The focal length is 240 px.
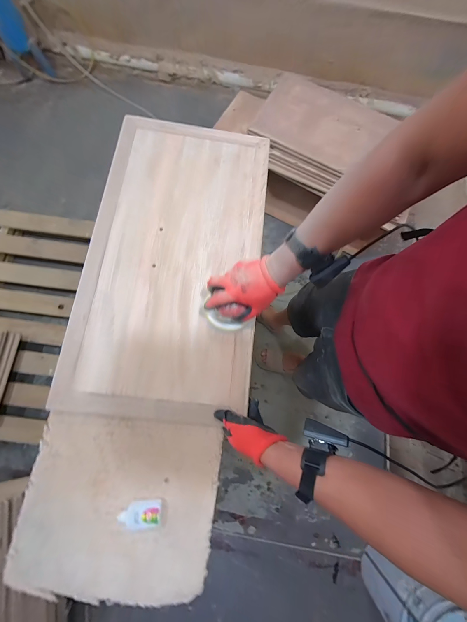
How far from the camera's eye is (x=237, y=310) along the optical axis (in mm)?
456

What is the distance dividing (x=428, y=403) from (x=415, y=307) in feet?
0.386

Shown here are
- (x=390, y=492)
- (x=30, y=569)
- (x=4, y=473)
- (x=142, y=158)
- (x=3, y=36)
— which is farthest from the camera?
(x=3, y=36)

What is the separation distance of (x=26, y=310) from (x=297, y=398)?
145.6cm

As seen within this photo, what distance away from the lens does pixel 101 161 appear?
4.687 ft

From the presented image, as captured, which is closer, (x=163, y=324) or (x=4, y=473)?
(x=163, y=324)

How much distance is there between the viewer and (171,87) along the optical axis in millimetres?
1625

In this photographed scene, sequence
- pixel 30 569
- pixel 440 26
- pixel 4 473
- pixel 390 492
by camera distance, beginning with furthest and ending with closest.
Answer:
1. pixel 440 26
2. pixel 4 473
3. pixel 30 569
4. pixel 390 492

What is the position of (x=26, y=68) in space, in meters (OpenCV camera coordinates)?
(-1.363, -1.603, 1.559)

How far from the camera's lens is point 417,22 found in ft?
4.098

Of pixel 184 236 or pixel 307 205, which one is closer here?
pixel 184 236

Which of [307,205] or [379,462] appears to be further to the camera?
[307,205]

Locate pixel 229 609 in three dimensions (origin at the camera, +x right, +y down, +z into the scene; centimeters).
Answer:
(-1.7, 128.2, 101.5)

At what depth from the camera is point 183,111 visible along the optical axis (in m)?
1.684

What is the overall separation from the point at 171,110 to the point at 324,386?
6.757ft

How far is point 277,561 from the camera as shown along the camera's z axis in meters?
1.065

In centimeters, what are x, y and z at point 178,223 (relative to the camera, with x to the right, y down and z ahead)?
(-13.5, -21.5, 58.2)

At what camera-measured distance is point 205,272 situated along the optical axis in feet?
1.820

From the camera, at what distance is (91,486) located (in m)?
0.456

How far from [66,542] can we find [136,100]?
7.312 ft

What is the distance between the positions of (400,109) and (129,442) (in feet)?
7.564

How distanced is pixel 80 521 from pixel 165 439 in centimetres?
20.6

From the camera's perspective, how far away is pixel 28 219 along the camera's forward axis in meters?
1.265
